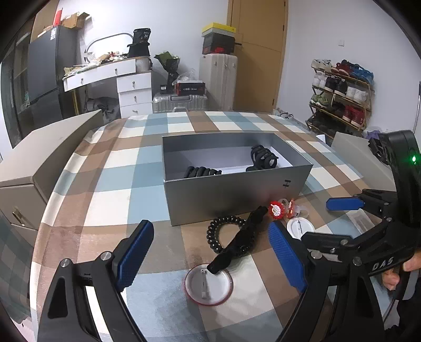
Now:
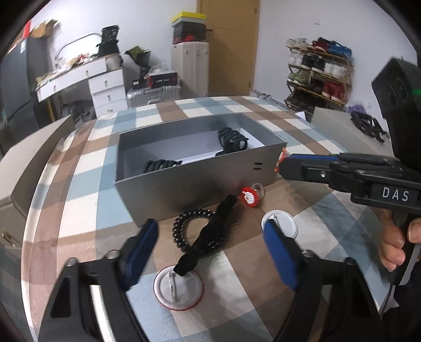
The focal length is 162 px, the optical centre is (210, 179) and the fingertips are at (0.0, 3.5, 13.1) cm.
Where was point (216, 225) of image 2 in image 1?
[249, 231]
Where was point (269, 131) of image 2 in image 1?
[298, 152]
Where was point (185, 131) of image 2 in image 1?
[220, 144]
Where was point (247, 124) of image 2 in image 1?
[278, 143]
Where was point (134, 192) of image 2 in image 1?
[178, 194]
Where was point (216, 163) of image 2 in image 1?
[251, 176]
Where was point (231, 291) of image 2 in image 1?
[255, 291]
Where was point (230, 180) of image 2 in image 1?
[261, 193]
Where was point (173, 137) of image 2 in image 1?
[209, 147]
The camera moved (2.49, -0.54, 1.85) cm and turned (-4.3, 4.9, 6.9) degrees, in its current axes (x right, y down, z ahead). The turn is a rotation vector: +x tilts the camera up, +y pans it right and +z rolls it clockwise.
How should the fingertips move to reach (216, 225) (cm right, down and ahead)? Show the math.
In image 1: (249, 231)
Lens distortion: too large to triangulate
Depth by eye ≈ 13.8 cm
Right of the camera = (x − centre x) × depth / focal length = (216 − 210) × 13.8 / 162 = 0.5 cm
Down from the camera = (y − centre y) × depth / focal length = (225 − 179) × 13.8 / 162 = 3.9 cm
Offset = (right, down, depth) − fingertips = (0.5, 3.9, 13.8) − (0.0, 3.5, 13.1) = (0.5, 0.4, 0.7) cm
If I closed now, would that point be between the fingertips? maybe
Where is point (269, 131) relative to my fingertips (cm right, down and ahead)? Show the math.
In image 1: (298, 152)
Lens distortion: too large to triangulate
Depth by eye ≈ 19.2 cm
Right of the camera ≈ 7.6 cm
Down from the camera ≈ -6.2 cm
Offset = (right, down, depth) − fingertips = (7.6, -6.2, 19.2) − (0.0, 3.5, 13.1) = (7.6, -9.7, 6.1) cm
If I closed now, would that point be between the fingertips? no
